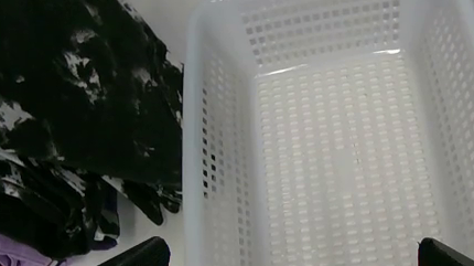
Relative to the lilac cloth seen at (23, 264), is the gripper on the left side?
no
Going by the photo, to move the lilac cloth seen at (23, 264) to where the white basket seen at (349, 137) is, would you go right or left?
right
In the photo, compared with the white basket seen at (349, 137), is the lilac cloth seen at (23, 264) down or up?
down
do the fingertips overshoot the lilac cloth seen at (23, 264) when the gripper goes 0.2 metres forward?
yes
